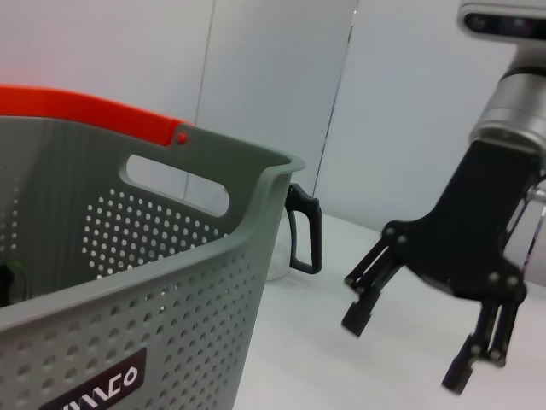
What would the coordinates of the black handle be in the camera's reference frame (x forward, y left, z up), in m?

(0.597, -0.036, 0.009)

